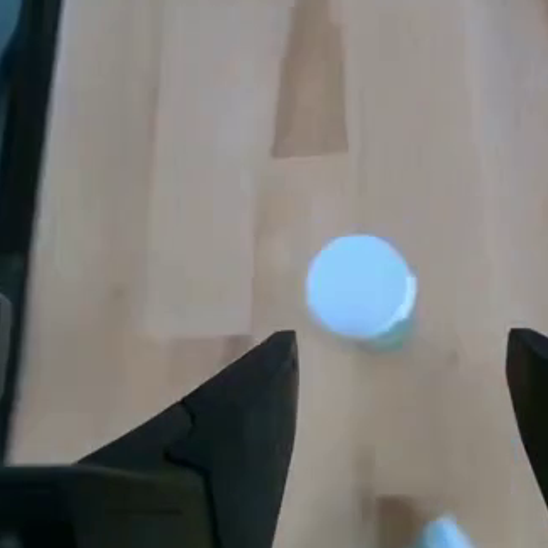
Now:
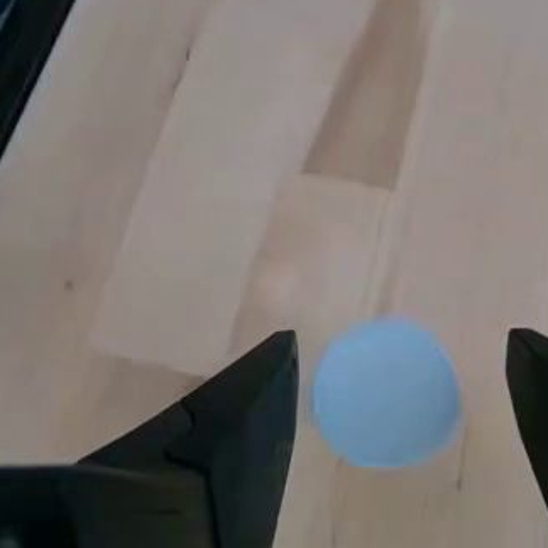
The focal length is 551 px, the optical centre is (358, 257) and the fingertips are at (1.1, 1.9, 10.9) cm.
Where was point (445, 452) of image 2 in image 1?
[437, 337]
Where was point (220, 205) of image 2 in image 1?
[215, 202]
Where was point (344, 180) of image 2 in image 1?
[307, 156]
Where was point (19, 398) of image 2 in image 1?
[106, 387]
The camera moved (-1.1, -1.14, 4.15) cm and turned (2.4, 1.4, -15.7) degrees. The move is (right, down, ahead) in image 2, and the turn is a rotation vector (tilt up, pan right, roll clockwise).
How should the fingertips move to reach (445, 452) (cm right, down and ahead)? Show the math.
Match in image 1: (437, 337)
Lens distortion: small
Corrected for the turn = (437, 337) rotated by (-2.4, -1.4, 15.7) degrees = (396, 377)
Parallax in y = 377 - 452 = -75 px
Pixels from centre = 377 - 257 = 120 px
Depth = (focal length × move down - pixels from centre × move ahead) / parallax = (551 × (-1.14) - 120 × 4.15) / (-75) = (-628.14 - 498) / (-75) = -1126.14 / (-75) = 15.0 cm
Right of the camera = (x - centre x) × depth / focal length = (445 - 358) × 15.0 / 551 = 2.4 cm
Down from the camera = (y - centre y) × depth / focal length = (452 - 257) × 15.0 / 551 = 5.3 cm
From the fingertips = (right, down, depth) - fingertips = (2.4, 5.3, 15.0) - (1.1, 1.9, 10.9) = (1.3, 3.4, 4.1) cm
Is that point where the fingertips would close? no
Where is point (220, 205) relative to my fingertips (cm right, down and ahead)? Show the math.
Match in image 1: (215, 202)
Lens distortion: small
Corrected for the turn = (215, 202) rotated by (-2.4, -1.4, 15.7) degrees = (219, 186)
Parallax in y = 186 - 205 = -19 px
Pixels from centre = 186 - 257 = -71 px
Depth = (focal length × move down - pixels from centre × move ahead) / parallax = (551 × (-1.14) - (-71) × 4.15) / (-19) = (-628.14 - (-294.65)) / (-19) = -333.49 / (-19) = 17.6 cm
Right of the camera = (x - centre x) × depth / focal length = (220 - 358) × 17.6 / 551 = -4.4 cm
Down from the camera = (y - centre y) × depth / focal length = (205 - 257) × 17.6 / 551 = -1.7 cm
From the fingertips = (right, down, depth) - fingertips = (-4.4, -1.7, 17.6) - (1.1, 1.9, 10.9) = (-5.5, -3.6, 6.7) cm
Is that point where the fingertips would close? no
